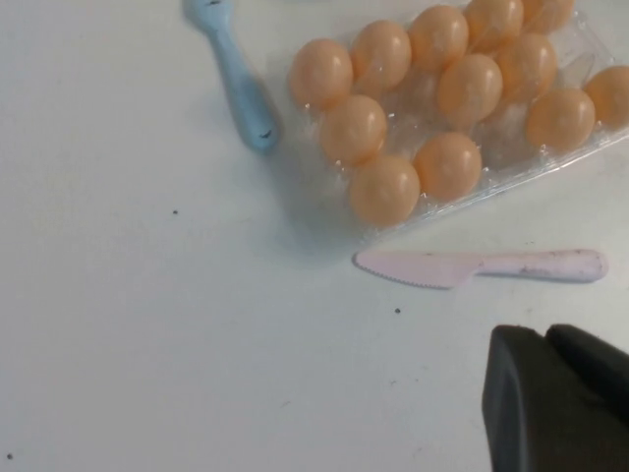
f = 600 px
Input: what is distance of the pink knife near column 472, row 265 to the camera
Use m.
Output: 0.405 m
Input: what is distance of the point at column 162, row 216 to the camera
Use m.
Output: 0.412 m
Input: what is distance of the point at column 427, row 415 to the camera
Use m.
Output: 0.370 m
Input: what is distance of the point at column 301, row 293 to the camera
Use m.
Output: 0.397 m
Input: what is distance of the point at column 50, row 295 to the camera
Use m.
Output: 0.386 m
